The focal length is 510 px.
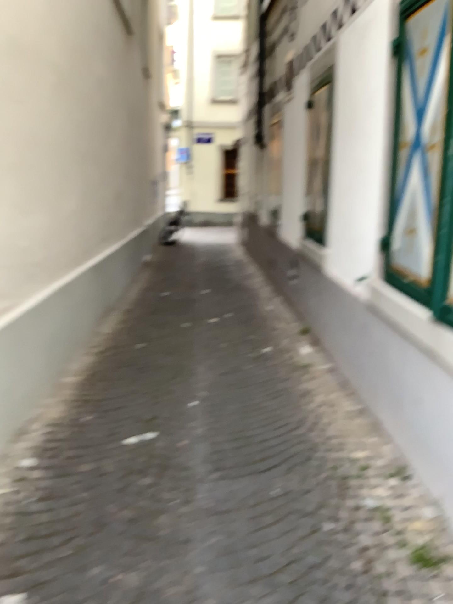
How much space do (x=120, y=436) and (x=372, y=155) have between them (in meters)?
2.25

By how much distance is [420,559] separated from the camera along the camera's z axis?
199cm

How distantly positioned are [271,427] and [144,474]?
2.93 feet

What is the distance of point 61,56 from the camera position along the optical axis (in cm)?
369

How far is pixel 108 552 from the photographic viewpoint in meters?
2.06

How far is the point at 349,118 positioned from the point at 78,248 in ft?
7.88

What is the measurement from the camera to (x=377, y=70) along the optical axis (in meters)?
2.97

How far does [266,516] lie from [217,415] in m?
1.07

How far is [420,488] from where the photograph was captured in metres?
2.40

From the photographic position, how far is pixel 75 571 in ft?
6.38

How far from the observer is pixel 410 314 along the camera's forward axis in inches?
98.6

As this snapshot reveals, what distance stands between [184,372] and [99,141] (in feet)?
8.14

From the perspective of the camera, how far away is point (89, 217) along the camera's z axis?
4.71 m

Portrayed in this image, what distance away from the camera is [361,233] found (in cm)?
332

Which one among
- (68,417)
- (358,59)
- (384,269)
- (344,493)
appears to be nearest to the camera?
(344,493)

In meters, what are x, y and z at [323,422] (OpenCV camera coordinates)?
(0.60, 0.77, 3.20)

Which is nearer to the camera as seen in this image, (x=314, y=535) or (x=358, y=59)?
(x=314, y=535)

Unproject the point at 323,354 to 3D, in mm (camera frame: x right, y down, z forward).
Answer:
(840, 471, 4473)

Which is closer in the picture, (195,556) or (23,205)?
(195,556)

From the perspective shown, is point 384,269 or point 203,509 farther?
point 384,269

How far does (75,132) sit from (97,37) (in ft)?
4.07

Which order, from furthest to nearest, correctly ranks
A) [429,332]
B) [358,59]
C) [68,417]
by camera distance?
[358,59]
[68,417]
[429,332]

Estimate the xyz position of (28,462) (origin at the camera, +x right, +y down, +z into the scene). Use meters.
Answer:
(-1.02, 0.83, 2.62)
